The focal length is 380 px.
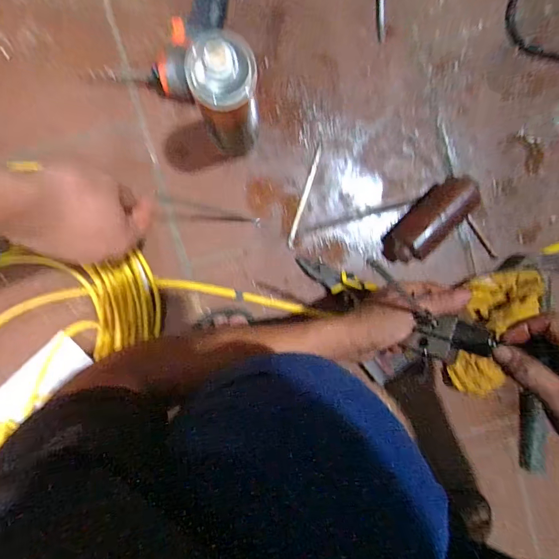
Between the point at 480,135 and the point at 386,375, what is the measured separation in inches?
14.47

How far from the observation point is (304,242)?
54.9 cm

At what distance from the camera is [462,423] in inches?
26.16

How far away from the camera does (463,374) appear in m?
0.55

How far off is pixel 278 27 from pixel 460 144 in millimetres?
302

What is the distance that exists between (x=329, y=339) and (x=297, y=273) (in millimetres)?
173

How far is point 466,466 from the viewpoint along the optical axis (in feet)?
1.85

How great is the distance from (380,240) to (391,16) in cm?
30.9

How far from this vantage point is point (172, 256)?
55.6 centimetres

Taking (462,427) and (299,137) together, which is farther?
(462,427)

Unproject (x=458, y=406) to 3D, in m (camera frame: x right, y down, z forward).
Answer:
(0.309, 0.219, 0.660)

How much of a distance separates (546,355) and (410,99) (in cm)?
38.5

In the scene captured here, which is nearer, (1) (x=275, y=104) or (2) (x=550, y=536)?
(1) (x=275, y=104)

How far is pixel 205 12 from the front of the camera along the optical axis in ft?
1.55

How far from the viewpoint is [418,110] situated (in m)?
0.54

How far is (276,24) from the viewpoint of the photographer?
52.0 cm

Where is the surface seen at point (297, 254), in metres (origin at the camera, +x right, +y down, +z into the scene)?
(0.025, -0.036, 0.549)

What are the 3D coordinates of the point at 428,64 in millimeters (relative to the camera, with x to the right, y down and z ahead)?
(208, -300, 534)

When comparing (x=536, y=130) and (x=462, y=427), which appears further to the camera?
(x=462, y=427)

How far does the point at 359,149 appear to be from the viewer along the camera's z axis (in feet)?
1.78

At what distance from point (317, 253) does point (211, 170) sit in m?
0.19
